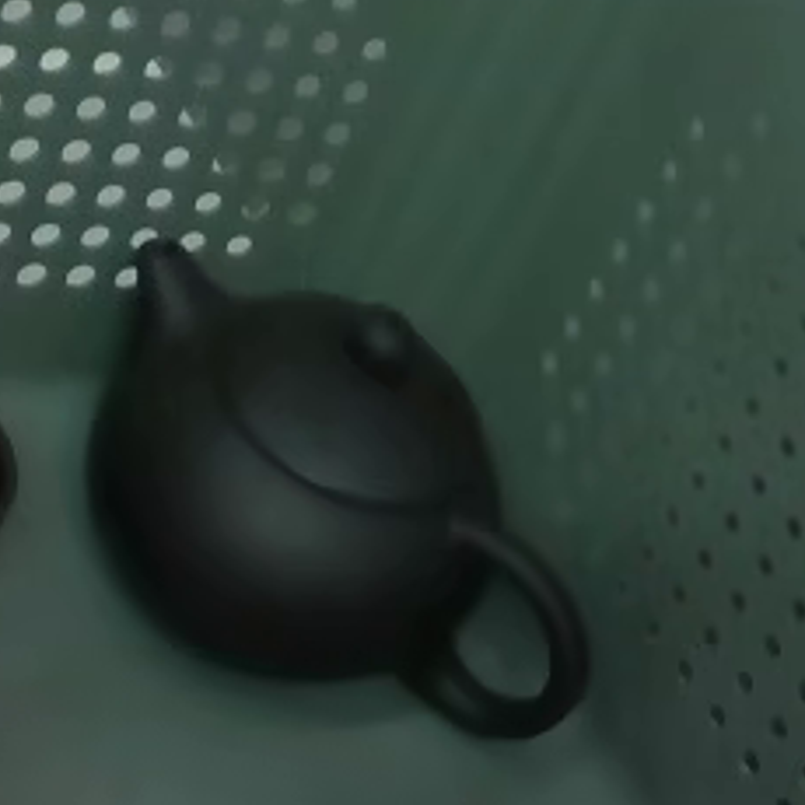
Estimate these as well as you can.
(1) Check whether the black teapot measures more than 0.2 m from side to side.
Solution: no
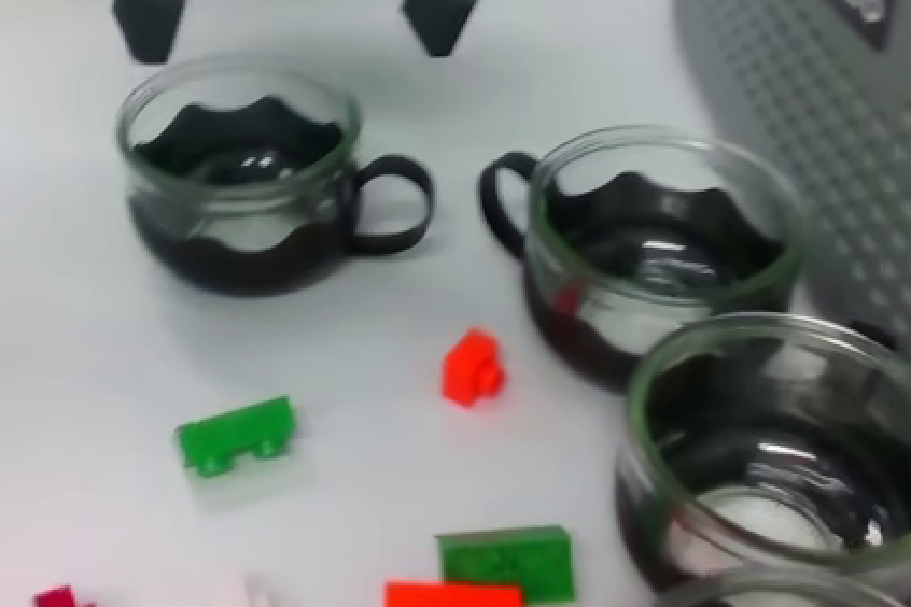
(2) Check whether the small red block at 472,373 measures more than 0.008 m from side to side.
Solution: yes
